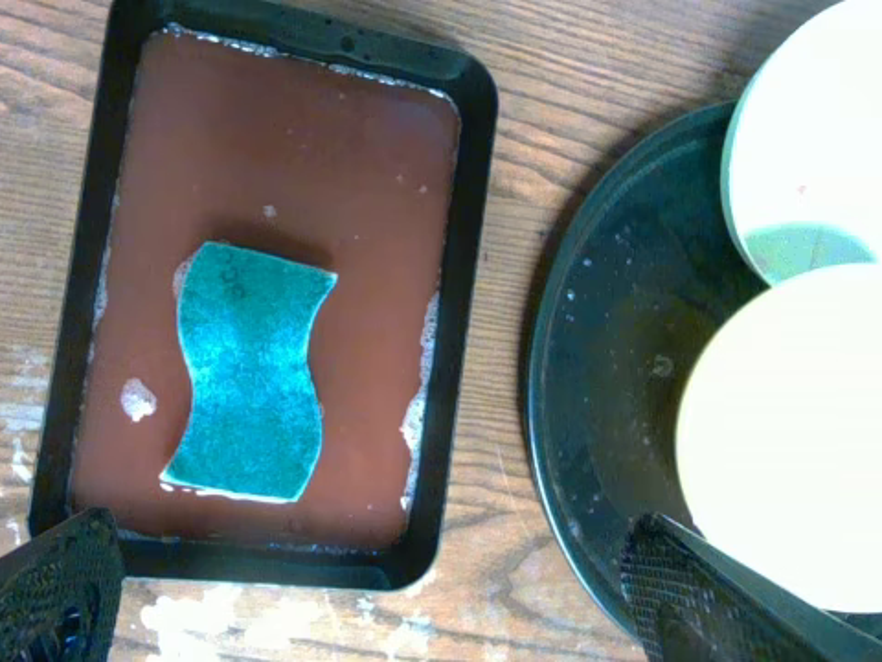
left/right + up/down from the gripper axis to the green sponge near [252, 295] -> The gripper should go 57 millimeters left and 37 millimeters down.
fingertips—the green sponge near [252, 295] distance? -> Around 204 millimeters to the green sponge.
